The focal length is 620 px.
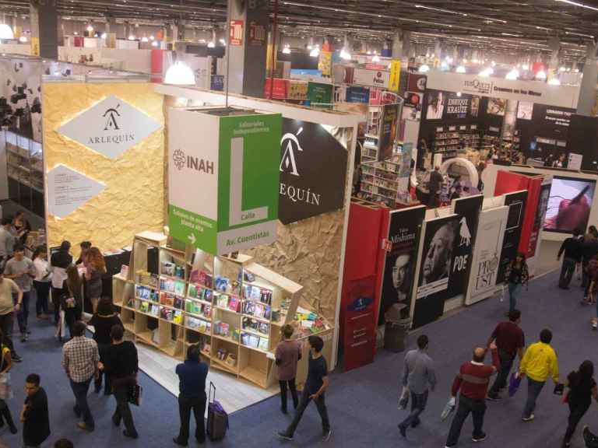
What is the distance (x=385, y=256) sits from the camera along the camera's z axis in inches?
317

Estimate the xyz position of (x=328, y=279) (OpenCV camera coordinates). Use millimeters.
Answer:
(377, 698, 7773)

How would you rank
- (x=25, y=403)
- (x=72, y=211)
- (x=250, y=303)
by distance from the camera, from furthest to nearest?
(x=72, y=211)
(x=250, y=303)
(x=25, y=403)

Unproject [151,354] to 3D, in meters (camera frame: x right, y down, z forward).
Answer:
(-1.84, 1.63, 7.84)

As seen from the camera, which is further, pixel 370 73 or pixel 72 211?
pixel 370 73

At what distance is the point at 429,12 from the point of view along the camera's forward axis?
1643cm

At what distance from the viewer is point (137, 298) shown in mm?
8009

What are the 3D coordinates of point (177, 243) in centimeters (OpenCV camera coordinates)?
(-150, 25, 773)

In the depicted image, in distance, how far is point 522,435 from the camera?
659cm

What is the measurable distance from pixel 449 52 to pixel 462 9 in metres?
34.1

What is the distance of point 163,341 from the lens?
7.90 metres

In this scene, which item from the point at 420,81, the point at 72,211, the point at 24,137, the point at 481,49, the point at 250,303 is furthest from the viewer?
the point at 481,49

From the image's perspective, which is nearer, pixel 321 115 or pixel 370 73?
pixel 321 115

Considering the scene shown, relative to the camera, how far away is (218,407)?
613 centimetres

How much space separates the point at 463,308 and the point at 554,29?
11502mm

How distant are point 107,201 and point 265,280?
11.7 ft

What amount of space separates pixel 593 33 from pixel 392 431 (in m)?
14.3

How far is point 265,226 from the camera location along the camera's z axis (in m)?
6.27

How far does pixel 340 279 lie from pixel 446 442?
7.51ft

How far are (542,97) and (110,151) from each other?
12534 millimetres

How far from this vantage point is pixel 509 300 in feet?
32.9

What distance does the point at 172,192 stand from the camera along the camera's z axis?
622 centimetres

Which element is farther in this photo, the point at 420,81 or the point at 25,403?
the point at 420,81
